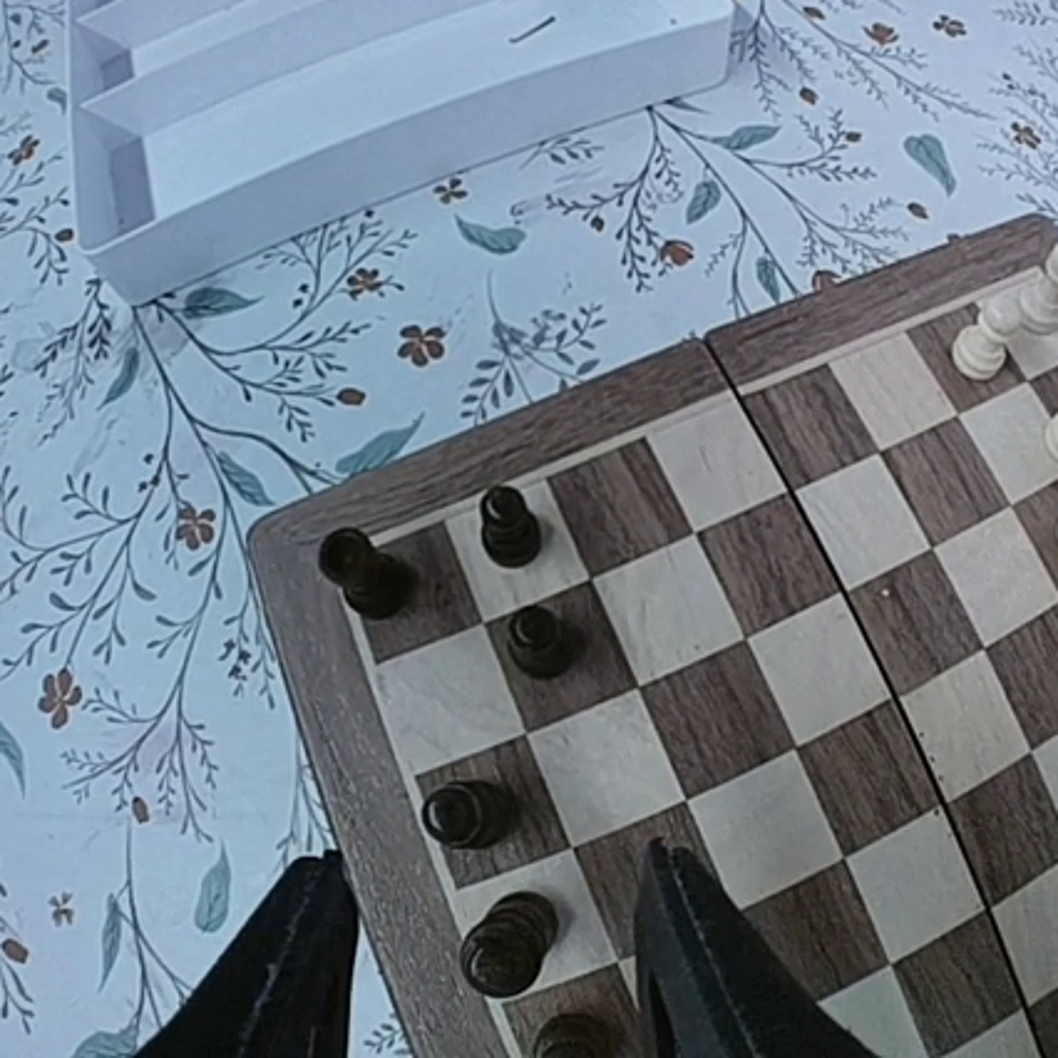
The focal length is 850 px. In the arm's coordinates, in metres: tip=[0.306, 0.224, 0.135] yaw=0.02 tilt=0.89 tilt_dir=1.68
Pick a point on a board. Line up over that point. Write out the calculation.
Board: at (853, 686)
Spot straight below the gripper: (542, 859)
Gap right in the picture ≈ 0.080 m
Gap up in the picture ≈ 0.035 m
Picture right, in the arm's axes = (cos(yaw), sin(yaw)) = (cos(0.02), sin(0.02)) = (1.000, 0.020)
Picture up, in the arm's axes = (-sin(yaw), cos(yaw)) = (-0.020, 1.000)
Move = gap right × picture right + gap up × picture up = 0.080 × (1.000, 0.020) + 0.035 × (-0.020, 1.000) = (0.079, 0.037) m
Goal = tip + move = (0.306, 0.224) + (0.079, 0.037) = (0.385, 0.261) m
Length of the move = √(0.079² + 0.037²) = 0.087 m
Lined up to begin with (within 0.02 m)? 0.087 ≥ 0.02, so no
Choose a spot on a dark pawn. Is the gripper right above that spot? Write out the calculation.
Dark pawn: at (505, 947)
Spot straight below the gripper: (542, 859)
Gap right in the picture ≈ -0.003 m
Gap up in the picture ≈ -0.015 m
Picture right, in the arm's axes = (cos(yaw), sin(yaw)) = (cos(0.02), sin(0.02)) = (1.000, 0.020)
Picture up, in the arm's axes = (-sin(yaw), cos(yaw)) = (-0.020, 1.000)
Move = gap right × picture right + gap up × picture up = -0.003 × (1.000, 0.020) + (-0.015) × (-0.020, 1.000) = (-0.003, -0.015) m
Goal = tip + move = (0.306, 0.224) + (-0.003, -0.015) = (0.303, 0.209) m
Length of the move = √((-0.003)² + (-0.015)²) = 0.015 m
Lined up (within 0.02 m)? 0.015 < 0.02, so yes
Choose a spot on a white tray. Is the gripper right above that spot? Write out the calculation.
White tray: at (271, 78)
Spot straight below the gripper: (542, 859)
Gap right in the picture ≈ -0.104 m
Gap up in the picture ≈ 0.314 m
Picture right, in the arm's axes = (cos(yaw), sin(yaw)) = (cos(0.02), sin(0.02)) = (1.000, 0.020)
Picture up, in the arm's axes = (-sin(yaw), cos(yaw)) = (-0.020, 1.000)
Move = gap right × picture right + gap up × picture up = -0.104 × (1.000, 0.020) + 0.314 × (-0.020, 1.000) = (-0.110, 0.312) m
Goal = tip + move = (0.306, 0.224) + (-0.110, 0.312) = (0.196, 0.536) m
Length of the move = √((-0.110)² + 0.312²) = 0.331 m
Lined up (within 0.02 m)? 0.331 ≥ 0.02, so no
